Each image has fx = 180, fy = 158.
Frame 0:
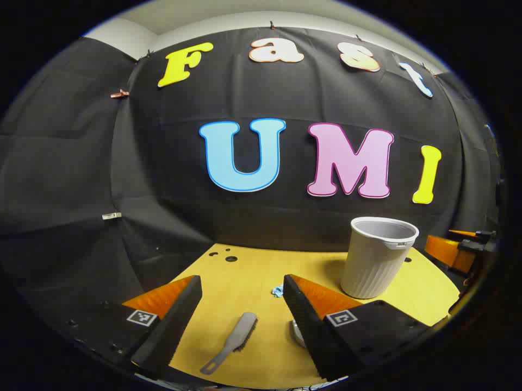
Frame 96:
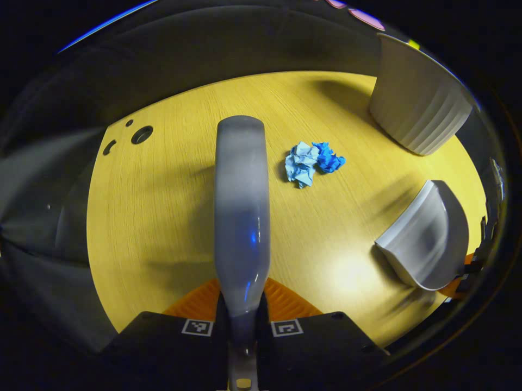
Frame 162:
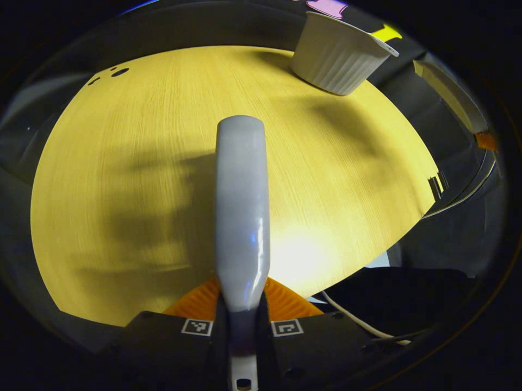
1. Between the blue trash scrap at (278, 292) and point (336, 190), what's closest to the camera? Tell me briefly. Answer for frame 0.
Closer: the blue trash scrap at (278, 292)
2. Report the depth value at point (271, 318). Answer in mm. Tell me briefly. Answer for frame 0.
It's roughly 357 millimeters from the lens.
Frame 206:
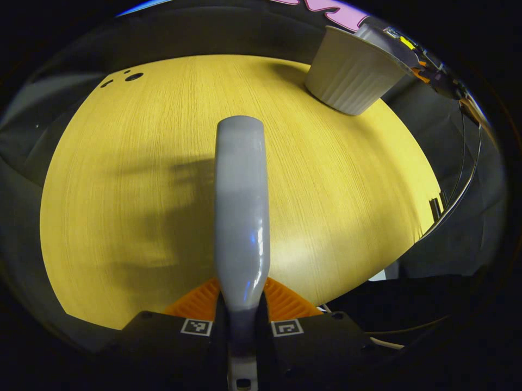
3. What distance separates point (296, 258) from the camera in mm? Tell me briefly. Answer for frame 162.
Close to 169 millimeters.
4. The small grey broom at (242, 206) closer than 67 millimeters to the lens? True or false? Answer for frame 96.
False
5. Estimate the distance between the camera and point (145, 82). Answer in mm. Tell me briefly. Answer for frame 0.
The camera is 567 millimeters from point (145, 82).
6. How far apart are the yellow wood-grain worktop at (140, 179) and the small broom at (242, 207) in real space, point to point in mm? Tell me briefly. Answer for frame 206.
It's about 149 millimeters.
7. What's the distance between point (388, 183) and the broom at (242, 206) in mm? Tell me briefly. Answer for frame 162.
It comes to 268 millimeters.
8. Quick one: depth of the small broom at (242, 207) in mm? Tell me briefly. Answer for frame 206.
105 millimeters.
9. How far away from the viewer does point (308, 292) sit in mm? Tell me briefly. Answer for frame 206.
The depth is 177 millimeters.
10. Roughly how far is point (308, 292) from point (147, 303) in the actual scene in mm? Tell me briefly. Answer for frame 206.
approx 191 millimeters
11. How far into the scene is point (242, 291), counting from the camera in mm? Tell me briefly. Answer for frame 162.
93 millimeters from the camera.
